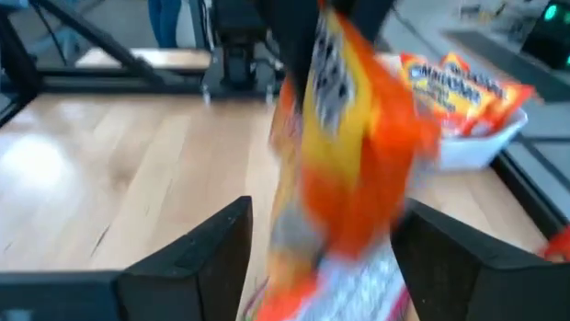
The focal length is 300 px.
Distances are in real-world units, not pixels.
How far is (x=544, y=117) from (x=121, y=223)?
95.57 inches

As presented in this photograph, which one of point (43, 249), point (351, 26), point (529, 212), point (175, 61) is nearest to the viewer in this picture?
point (351, 26)

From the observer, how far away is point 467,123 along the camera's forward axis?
35.5cm

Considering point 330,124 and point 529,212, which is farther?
point 529,212

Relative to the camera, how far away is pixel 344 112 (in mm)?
78

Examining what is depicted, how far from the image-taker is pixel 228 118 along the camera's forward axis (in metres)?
0.481

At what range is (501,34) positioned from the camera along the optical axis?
2985mm

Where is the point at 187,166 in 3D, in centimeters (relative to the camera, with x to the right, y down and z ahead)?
(-13.0, 0.7, 39.6)

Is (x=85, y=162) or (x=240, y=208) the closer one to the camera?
(x=240, y=208)

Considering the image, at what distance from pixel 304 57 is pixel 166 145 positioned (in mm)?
354

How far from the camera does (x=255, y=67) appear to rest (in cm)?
52.7

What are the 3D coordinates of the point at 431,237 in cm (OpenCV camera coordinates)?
(3.7, 1.9, 7.4)

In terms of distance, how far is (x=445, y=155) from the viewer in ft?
1.231

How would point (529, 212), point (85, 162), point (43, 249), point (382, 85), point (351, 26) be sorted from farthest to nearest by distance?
point (85, 162) → point (529, 212) → point (43, 249) → point (351, 26) → point (382, 85)

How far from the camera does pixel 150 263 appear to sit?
6.3 centimetres

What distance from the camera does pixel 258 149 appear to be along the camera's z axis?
0.426 meters

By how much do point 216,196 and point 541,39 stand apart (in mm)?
3573

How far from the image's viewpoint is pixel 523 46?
9.234ft

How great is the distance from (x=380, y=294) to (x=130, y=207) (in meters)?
0.281

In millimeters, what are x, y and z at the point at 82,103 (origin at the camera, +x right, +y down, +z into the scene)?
(-342, -96, 501)

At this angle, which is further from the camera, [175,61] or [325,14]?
[175,61]

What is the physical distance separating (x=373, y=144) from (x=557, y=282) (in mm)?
38

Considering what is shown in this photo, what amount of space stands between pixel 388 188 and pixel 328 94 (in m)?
0.035
